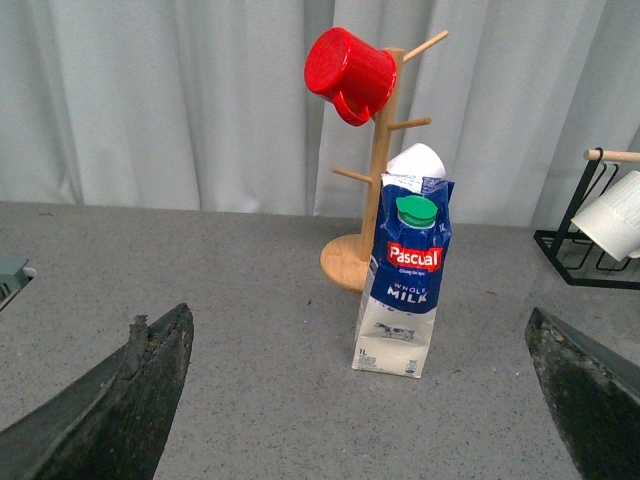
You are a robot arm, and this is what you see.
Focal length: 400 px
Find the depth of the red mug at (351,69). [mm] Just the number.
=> 373
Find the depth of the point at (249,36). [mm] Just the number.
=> 546
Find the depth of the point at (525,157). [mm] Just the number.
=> 643
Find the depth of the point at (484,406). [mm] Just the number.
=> 400
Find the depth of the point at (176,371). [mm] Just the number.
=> 89
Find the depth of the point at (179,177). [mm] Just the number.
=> 663
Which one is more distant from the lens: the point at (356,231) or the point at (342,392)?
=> point at (356,231)
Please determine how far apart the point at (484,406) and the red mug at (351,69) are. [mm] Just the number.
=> 356
